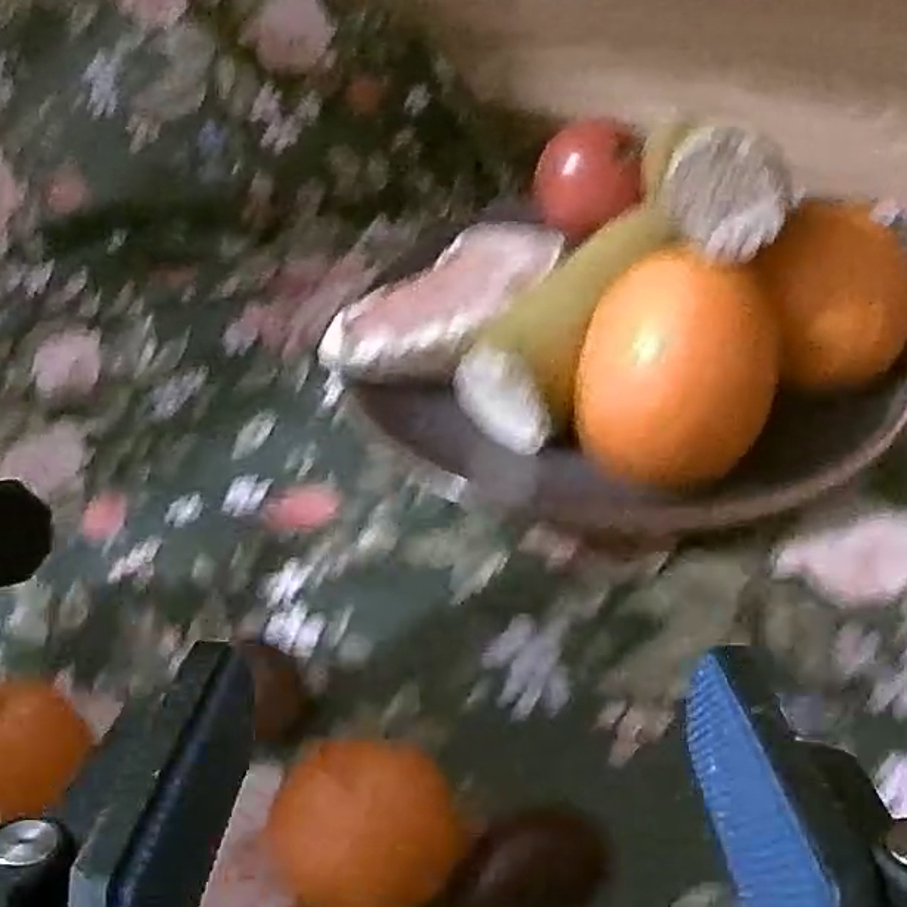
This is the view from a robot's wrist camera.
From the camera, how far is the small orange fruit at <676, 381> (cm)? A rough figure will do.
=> 21 centimeters.
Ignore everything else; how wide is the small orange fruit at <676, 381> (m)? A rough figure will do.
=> 0.05 meters.
